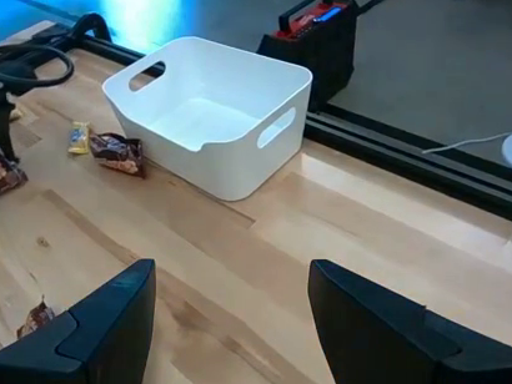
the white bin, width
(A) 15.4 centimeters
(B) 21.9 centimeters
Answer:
(B) 21.9 centimeters
